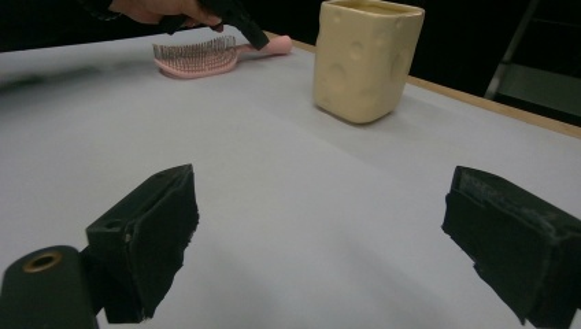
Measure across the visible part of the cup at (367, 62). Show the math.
Physical span ≈ 9.9 cm
Edge pixels: (315, 53), (409, 69)
Span in pixels = √((409 - 315)² + (69 - 53)²) = 95 px
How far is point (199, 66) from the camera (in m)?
0.42
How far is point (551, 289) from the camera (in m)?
0.06
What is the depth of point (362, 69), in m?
0.28
